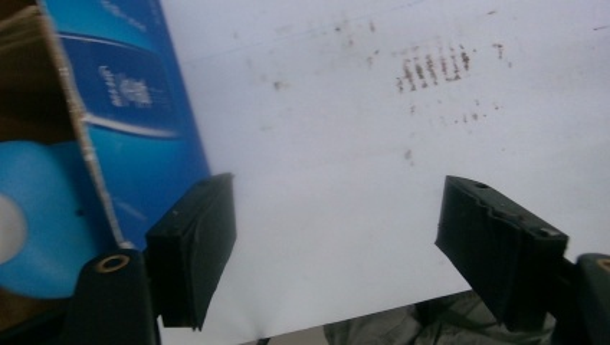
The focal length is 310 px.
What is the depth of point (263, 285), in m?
0.331
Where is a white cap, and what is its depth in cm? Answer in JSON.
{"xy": [13, 226], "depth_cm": 13.4}
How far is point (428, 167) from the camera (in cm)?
31.3
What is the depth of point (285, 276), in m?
0.330
